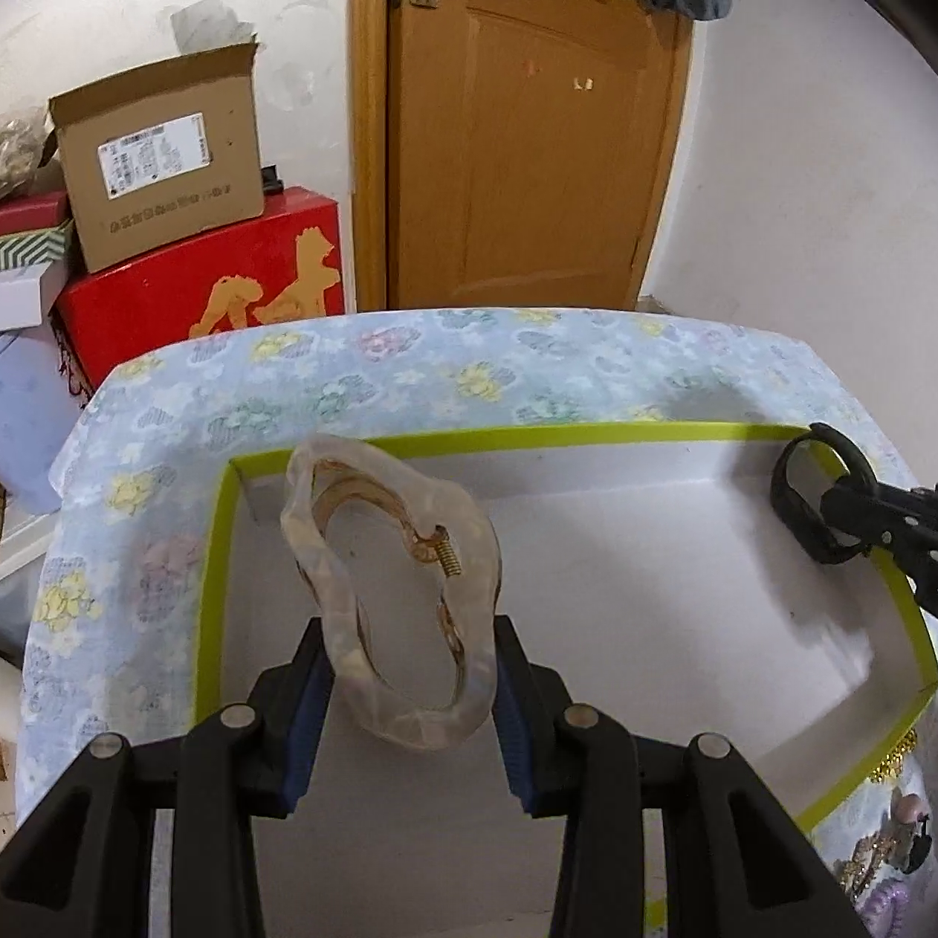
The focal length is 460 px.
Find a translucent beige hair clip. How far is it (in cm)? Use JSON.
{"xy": [444, 525], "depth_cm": 11.0}
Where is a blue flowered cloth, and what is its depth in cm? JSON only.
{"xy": [138, 471], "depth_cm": 18.1}
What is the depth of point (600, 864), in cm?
4.2
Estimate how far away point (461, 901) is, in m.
0.088
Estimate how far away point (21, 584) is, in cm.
49.8
